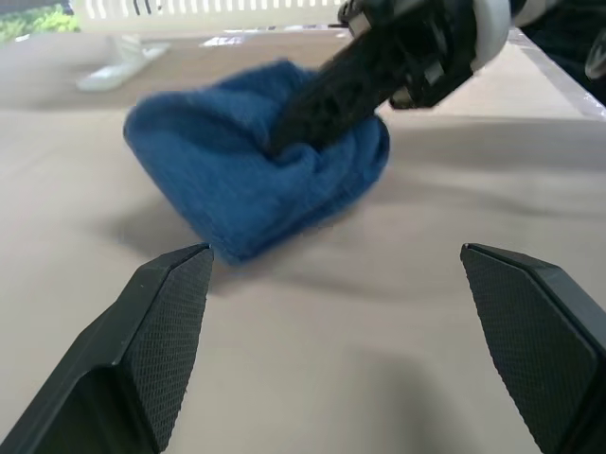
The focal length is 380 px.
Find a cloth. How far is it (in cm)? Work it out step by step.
Location: (199, 141)
Edges: (226, 79), (307, 226)
Size in the image = √((307 − 226)² + (226 − 79)²) = 168 px
Physical size ≈ 7.1 cm
Depth = focal length × physical size / size in the image = 380 × 7.1 / 168 = 16.1 cm
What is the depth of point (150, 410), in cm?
6.4
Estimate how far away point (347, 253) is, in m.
0.15
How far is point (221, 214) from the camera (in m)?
0.14
